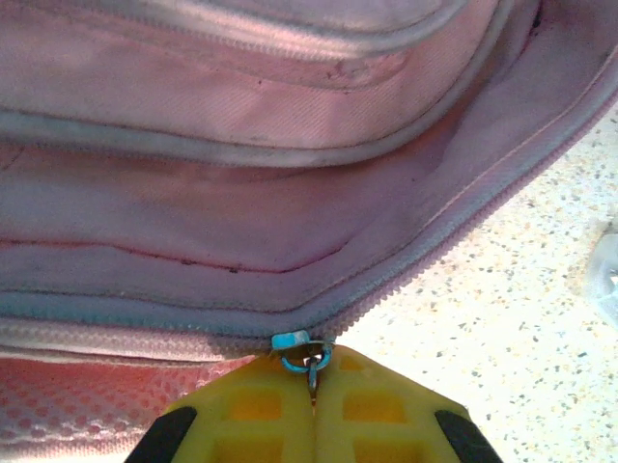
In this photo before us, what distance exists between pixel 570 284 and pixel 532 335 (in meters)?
0.034

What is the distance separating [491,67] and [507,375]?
0.481 ft

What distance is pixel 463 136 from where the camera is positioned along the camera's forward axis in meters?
0.142

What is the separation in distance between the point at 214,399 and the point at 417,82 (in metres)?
0.127

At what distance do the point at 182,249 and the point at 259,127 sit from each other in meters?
0.048

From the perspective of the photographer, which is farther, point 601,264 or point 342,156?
point 601,264

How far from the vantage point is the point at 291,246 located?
0.436ft

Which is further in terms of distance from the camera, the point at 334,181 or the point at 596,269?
the point at 596,269

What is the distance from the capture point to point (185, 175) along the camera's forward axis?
0.134 metres

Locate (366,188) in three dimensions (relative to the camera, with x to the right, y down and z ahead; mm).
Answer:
(22, -16, 145)

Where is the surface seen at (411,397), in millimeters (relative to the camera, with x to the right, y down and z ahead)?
(18, 30, 66)

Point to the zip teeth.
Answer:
(454, 242)

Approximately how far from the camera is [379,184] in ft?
0.478

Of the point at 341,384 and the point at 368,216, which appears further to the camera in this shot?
the point at 368,216

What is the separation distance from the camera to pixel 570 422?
0.199 metres

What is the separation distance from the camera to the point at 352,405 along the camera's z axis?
0.071m

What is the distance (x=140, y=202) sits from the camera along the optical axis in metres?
0.129

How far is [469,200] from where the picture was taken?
11.7 centimetres
